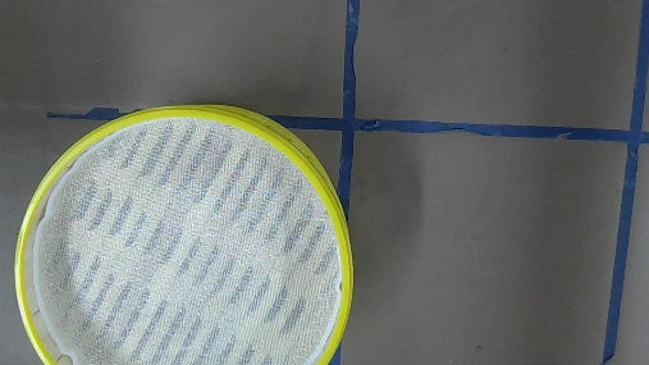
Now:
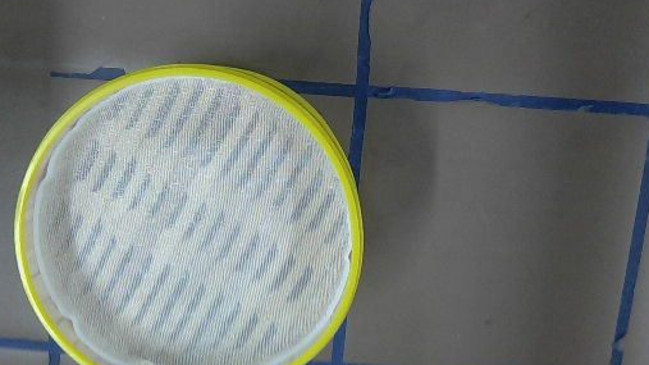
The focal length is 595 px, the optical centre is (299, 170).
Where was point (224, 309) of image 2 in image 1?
[220, 341]
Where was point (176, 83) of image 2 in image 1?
[167, 124]
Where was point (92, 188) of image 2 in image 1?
[90, 227]
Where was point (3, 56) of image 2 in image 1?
[1, 100]
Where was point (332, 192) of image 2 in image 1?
[322, 224]
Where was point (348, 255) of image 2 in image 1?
[339, 285]
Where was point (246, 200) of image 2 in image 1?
[239, 234]
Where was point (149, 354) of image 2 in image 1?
out of view
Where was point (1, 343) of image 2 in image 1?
out of view
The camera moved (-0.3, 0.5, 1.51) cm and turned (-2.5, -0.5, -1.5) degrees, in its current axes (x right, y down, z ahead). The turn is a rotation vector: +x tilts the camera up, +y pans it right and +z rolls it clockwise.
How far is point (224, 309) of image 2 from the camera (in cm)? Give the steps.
In image 1: (220, 341)
Lens distortion: small
Corrected for the turn = (220, 341) rotated by (2.5, 0.5, 1.5) degrees = (222, 311)
Parallax in x = 222 - 224 = -2 px, too small to triangulate
Depth by eye ≈ 41.5 cm
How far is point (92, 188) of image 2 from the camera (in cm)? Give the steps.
In image 1: (90, 227)
Lens distortion: small
Corrected for the turn = (90, 227) rotated by (2.5, 0.5, 1.5) degrees = (95, 195)
Parallax in y = 195 - 188 = 7 px, too small to triangulate
Depth by eye ≈ 40.3 cm
